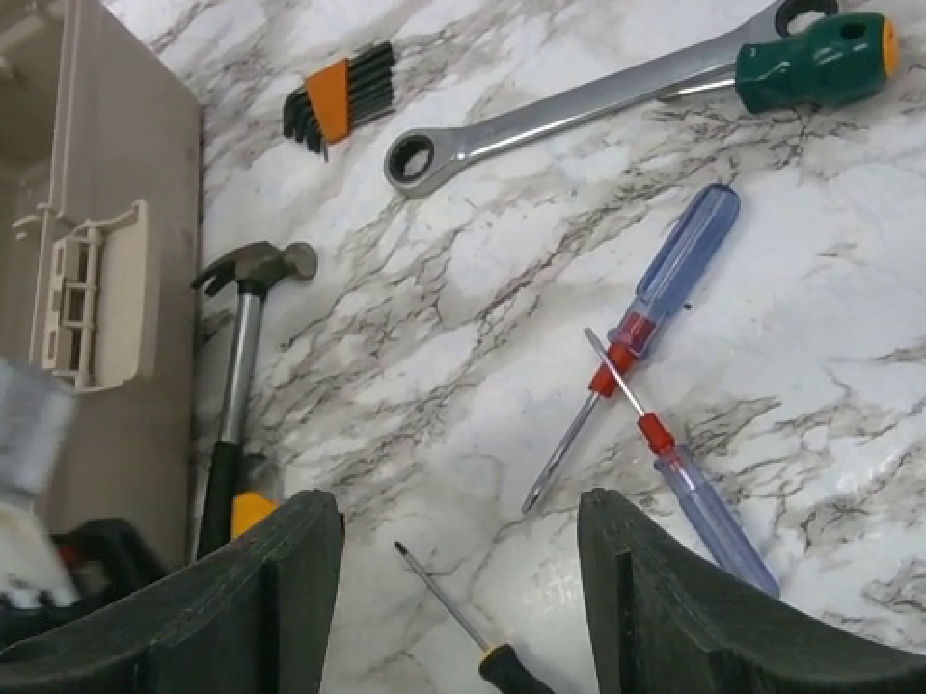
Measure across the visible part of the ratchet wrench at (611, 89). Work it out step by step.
True span ≈ 23.2 cm
Opposite edges: (386, 174), (843, 4)
Span in pixels = sqrt((843 - 386)^2 + (174 - 4)^2) = 488 px
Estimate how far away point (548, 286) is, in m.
0.364
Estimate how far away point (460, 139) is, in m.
0.398
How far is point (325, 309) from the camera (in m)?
0.422
